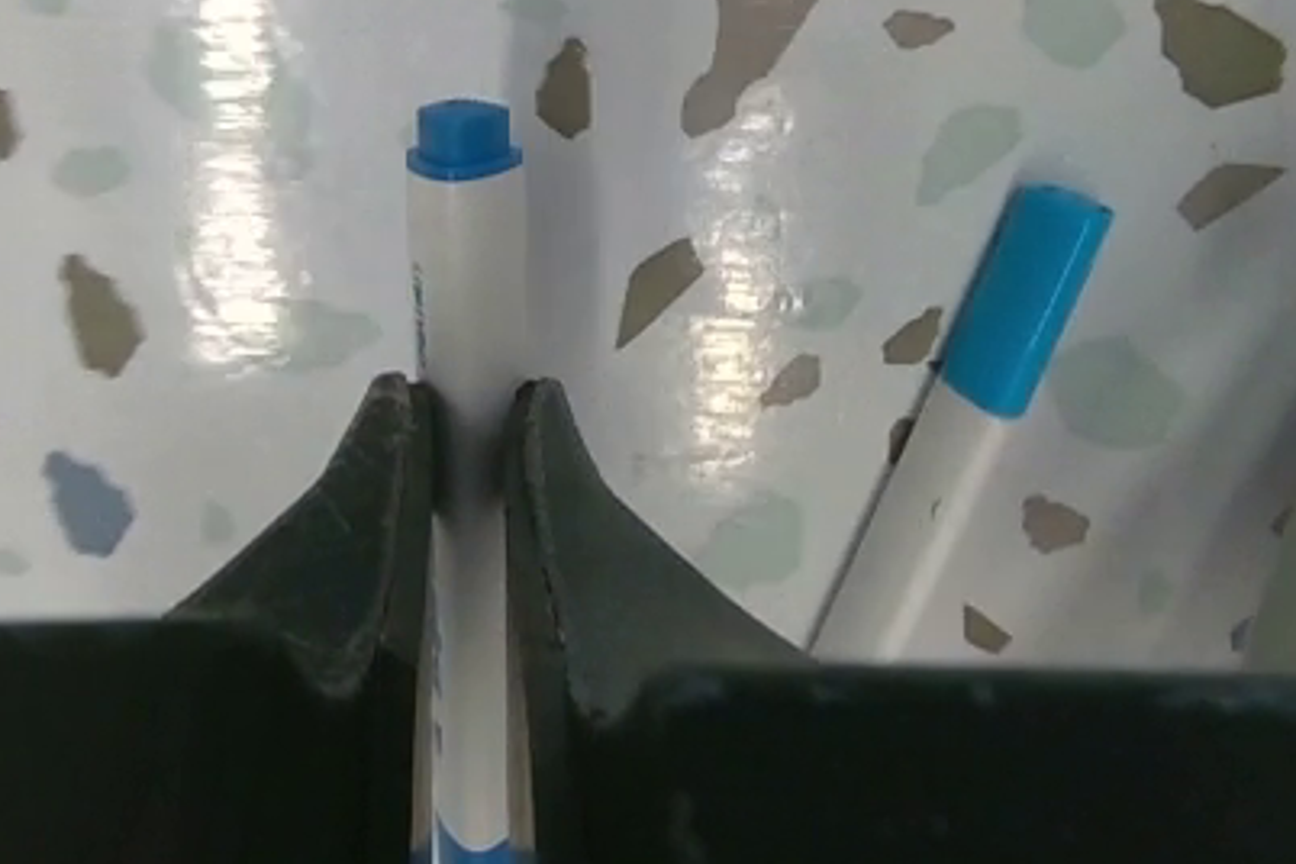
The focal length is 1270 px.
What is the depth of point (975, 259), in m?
0.18
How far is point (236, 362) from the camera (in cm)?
18.8
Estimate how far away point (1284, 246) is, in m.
0.17
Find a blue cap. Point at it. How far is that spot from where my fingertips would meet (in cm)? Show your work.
Where the fingertips would meet: at (471, 404), depth: about 14.9 cm
Blue cap: at (1013, 314), depth: about 17.1 cm
Forward = object depth - fingertip depth = 17.1 - 14.9 = 2.2 cm
Right of the fingertips: about 7.3 cm
Down from the fingertips: about -0.9 cm
Distance = sqrt(forward^2 + right^2 + down^2) = sqrt(2.2^2 + 7.3^2 + (-0.9)^2) = 7.7 cm
